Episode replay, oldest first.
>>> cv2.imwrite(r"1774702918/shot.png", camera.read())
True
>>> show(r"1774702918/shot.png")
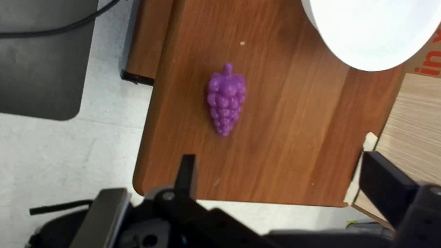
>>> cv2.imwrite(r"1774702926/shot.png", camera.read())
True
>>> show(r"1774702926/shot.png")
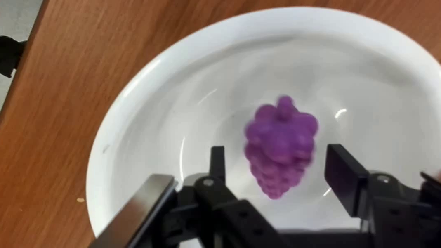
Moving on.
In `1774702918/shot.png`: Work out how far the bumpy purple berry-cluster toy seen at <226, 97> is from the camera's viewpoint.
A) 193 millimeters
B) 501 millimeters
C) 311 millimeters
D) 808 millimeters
C
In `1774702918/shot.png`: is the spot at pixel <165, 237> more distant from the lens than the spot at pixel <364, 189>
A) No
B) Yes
A
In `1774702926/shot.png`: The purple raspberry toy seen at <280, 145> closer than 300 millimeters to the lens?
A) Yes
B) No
A
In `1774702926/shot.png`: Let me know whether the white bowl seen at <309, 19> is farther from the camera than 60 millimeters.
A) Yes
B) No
A
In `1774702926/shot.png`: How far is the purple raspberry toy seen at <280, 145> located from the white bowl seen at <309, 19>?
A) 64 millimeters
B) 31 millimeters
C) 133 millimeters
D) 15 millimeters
A
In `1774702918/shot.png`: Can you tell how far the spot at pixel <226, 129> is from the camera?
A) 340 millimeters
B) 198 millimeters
A
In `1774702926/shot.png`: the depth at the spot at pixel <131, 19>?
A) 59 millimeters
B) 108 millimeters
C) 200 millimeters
C
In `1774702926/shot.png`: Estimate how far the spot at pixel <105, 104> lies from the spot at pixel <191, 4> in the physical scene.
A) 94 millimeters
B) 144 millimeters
A
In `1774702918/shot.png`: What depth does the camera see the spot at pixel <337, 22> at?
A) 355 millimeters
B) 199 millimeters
A
